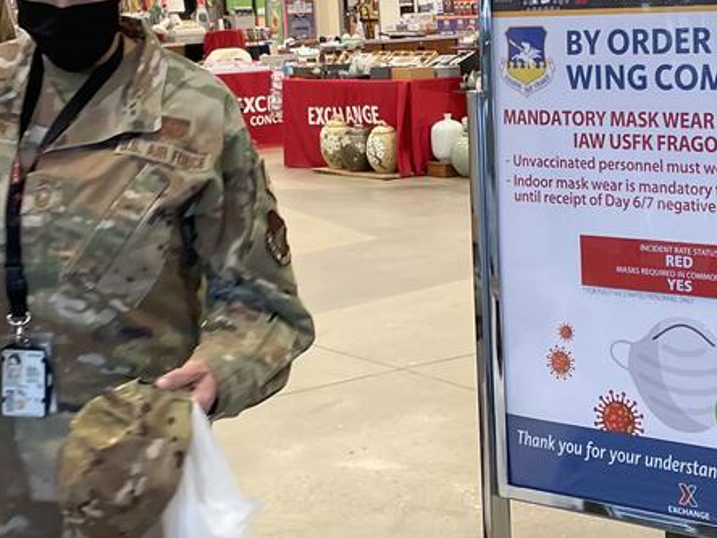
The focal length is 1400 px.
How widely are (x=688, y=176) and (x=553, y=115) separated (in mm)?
200

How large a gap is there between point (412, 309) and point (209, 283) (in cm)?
421

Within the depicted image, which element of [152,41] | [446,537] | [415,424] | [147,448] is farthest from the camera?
[415,424]

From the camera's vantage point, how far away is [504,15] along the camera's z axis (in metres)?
1.85

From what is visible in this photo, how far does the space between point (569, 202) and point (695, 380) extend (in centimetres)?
28

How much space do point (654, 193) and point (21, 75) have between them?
31.3 inches

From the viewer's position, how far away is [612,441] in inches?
73.0

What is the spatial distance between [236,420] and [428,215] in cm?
377

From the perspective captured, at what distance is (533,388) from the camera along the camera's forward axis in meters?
1.92

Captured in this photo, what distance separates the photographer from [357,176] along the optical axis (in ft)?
31.9

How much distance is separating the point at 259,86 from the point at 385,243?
4843 millimetres

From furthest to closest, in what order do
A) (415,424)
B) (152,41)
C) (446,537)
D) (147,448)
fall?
(415,424) → (446,537) → (152,41) → (147,448)

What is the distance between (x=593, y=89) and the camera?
5.90 ft

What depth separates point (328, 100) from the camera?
10155mm

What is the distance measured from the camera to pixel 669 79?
1736 millimetres

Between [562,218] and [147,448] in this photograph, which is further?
[562,218]

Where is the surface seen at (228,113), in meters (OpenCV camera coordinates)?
(-0.15, -0.18, 1.63)

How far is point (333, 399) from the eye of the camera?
4.64 meters

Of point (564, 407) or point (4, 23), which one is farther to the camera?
point (4, 23)

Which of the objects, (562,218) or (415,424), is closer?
(562,218)

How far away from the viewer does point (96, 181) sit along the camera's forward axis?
1563 mm

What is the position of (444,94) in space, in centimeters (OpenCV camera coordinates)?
(58, -117, 938)

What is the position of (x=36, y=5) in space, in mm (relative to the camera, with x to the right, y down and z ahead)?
(-362, -296, 1565)
